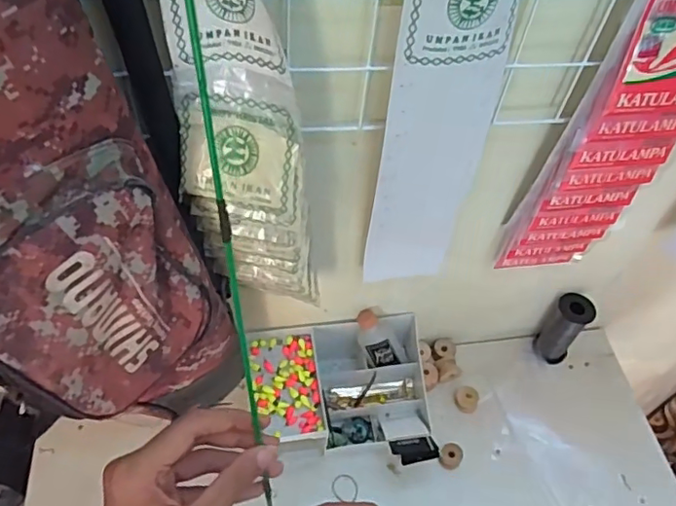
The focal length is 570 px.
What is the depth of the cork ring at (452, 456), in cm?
74.5
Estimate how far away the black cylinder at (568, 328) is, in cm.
81.9
